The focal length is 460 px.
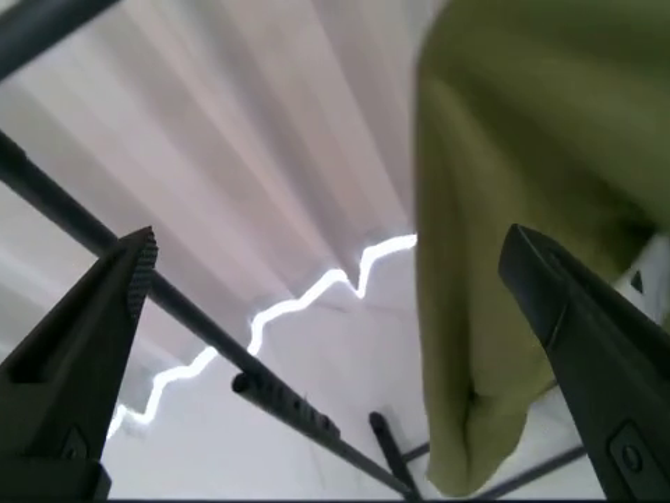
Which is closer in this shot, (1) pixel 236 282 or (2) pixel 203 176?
(2) pixel 203 176

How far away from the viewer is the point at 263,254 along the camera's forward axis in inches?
50.39

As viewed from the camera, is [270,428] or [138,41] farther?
[270,428]

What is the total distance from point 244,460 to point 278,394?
32.23 inches

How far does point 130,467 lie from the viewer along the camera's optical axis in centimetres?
132.8

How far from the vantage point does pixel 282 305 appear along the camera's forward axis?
1452 mm

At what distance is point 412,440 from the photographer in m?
1.11

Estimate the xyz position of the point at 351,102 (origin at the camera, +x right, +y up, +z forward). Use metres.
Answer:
(0.033, 0.344, 1.052)

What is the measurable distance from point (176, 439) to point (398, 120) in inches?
44.01

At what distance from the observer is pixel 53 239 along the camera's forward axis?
3.150 feet

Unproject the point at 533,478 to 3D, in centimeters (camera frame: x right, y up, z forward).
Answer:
(41.4, -47.8, 98.3)

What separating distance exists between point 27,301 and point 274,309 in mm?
699

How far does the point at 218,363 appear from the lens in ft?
4.68

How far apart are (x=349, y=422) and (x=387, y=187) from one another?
2.114 feet

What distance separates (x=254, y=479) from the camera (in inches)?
46.48

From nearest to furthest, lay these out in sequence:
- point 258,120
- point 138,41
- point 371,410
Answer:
point 138,41, point 258,120, point 371,410

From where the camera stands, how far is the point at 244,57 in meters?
0.88

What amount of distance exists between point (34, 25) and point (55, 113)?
726 mm

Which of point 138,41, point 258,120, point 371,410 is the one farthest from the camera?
point 371,410

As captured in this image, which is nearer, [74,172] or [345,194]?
[74,172]

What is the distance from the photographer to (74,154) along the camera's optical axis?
2.867 feet

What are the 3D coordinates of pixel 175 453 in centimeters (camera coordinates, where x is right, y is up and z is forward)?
(-48.2, -60.6, 130.4)

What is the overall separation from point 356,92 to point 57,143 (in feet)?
2.12
